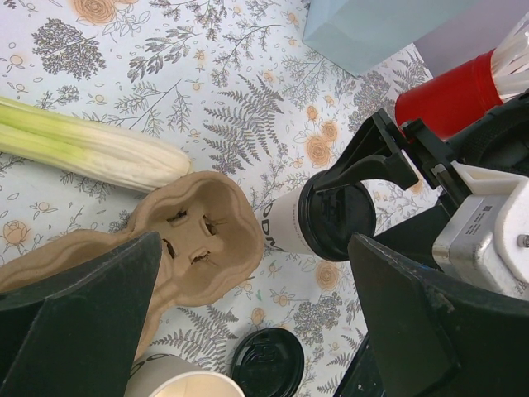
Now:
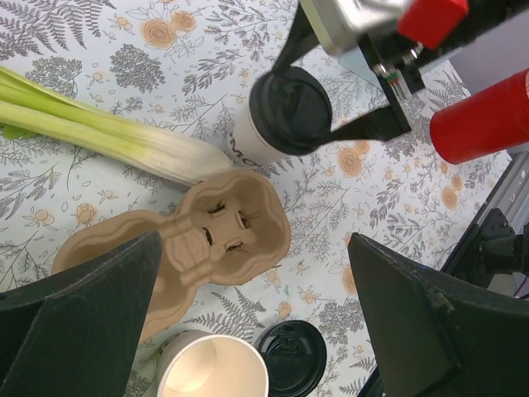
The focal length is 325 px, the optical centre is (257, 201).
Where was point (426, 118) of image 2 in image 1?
[391, 101]
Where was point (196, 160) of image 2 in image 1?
[150, 162]
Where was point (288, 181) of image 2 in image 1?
[254, 176]
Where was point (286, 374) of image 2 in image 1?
[263, 384]
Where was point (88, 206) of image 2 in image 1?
[19, 223]
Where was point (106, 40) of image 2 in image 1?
[24, 12]
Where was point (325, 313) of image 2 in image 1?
[299, 314]
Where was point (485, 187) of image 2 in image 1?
hidden
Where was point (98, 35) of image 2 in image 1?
[13, 6]
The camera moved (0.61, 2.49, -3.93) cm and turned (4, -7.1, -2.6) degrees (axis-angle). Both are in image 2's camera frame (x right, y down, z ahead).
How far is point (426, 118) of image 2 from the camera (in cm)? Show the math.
In image 1: (391, 101)
Lens distortion: small
Corrected for the turn = (391, 101) rotated by (-4, 7.1, 2.6) degrees = (442, 127)
Shift in x = 442 - 426 = 16 px
Pixels from centre = 442 - 257 = 185 px
Depth = (focal length · move right - pixels from centre · move ahead) / shift = (325 · 0.61 - 185 · (-3.93)) / 16 = (198.25 - (-727.05)) / 16 = 925.3 / 16 = 57.8 cm
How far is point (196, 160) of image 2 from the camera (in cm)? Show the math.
In image 1: (150, 162)
Lens distortion: small
Corrected for the turn = (150, 162) rotated by (-4, 7.1, 2.6) degrees = (195, 182)
Shift in y = 182 - 160 = 22 px
Pixels from centre = 182 - 201 = -19 px
Depth = (focal length · move down - pixels from centre · move ahead) / shift = (325 · 2.49 - (-19) · (-3.93)) / 22 = (809.25 - 74.67) / 22 = 734.58 / 22 = 33.4 cm
